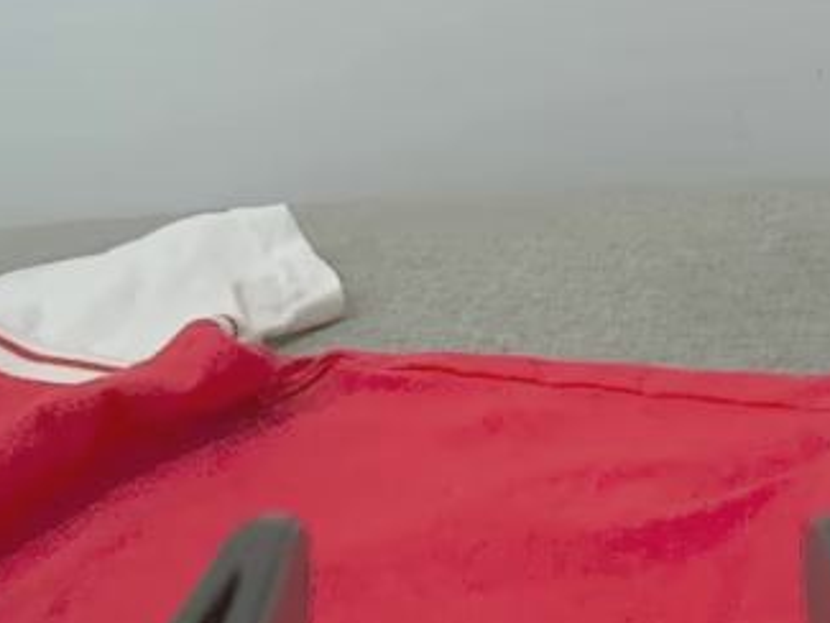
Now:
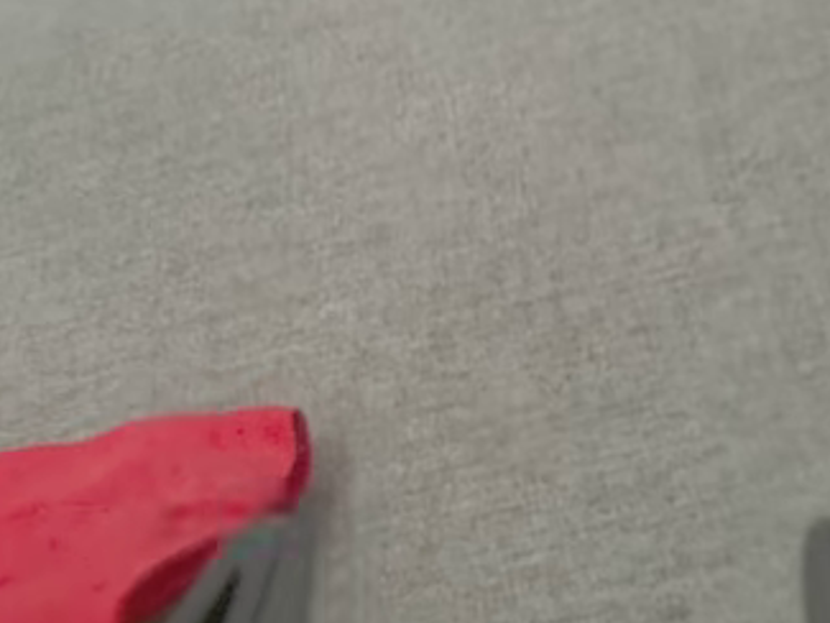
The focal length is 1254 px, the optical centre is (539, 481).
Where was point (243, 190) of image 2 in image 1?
out of view
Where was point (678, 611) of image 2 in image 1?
out of view
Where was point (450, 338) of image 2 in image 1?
out of view
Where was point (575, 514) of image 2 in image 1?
out of view
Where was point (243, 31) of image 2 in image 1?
out of view
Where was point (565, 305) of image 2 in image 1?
out of view
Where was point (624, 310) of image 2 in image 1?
out of view
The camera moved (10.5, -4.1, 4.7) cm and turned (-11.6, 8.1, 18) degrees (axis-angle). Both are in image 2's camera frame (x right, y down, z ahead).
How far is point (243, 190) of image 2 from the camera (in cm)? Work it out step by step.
Same point in image 1: out of view, so can't triangulate
Estimated depth ≈ 23.9 cm
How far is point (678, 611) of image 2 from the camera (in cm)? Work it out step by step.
Same point in image 1: out of view, so can't triangulate
Estimated depth ≈ 16.3 cm
